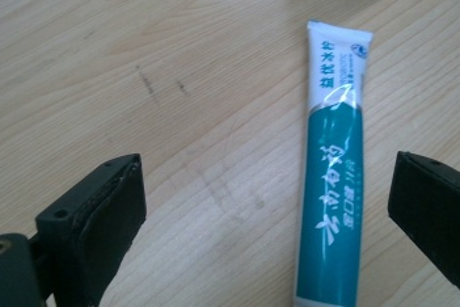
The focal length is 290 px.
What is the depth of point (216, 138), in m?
0.192
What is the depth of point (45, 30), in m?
0.243
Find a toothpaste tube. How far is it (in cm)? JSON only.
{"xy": [328, 253], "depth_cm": 13.6}
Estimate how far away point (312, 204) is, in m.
0.148
